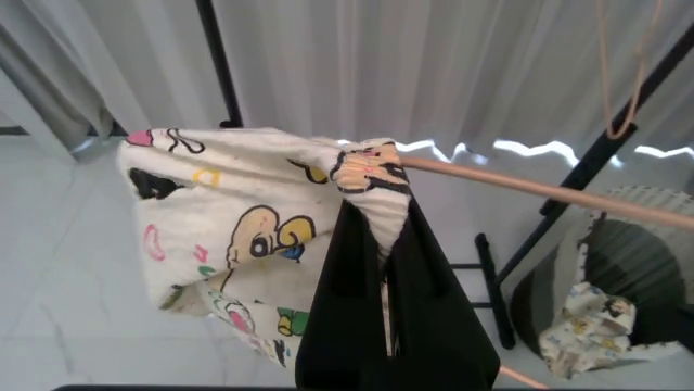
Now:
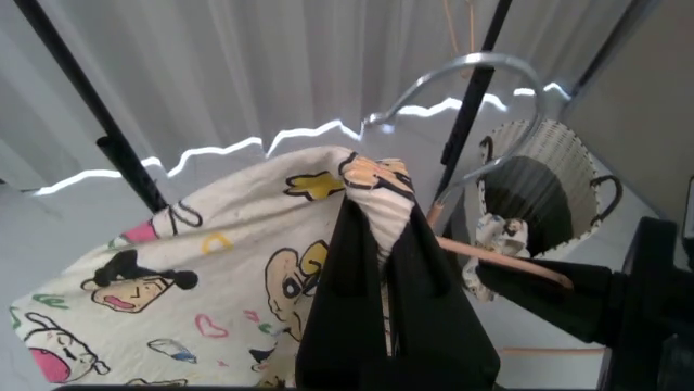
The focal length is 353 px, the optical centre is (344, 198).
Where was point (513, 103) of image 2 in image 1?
[631, 161]
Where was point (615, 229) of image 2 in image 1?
out of view
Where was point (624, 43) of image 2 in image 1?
out of view
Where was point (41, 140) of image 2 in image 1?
[165, 105]
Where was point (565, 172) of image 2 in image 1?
[688, 255]
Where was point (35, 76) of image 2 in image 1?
[175, 50]
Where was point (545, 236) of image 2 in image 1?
[645, 323]
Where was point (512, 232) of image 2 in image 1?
[615, 313]
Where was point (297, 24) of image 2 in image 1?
[417, 40]
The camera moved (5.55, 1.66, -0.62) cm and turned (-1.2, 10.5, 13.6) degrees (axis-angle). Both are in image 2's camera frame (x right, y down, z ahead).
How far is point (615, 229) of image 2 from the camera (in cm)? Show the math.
Same point in image 1: out of view, so can't triangulate
Estimated depth ≈ 134.4 cm
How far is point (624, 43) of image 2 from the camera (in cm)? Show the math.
Same point in image 1: out of view, so can't triangulate
Estimated depth ≈ 139.7 cm
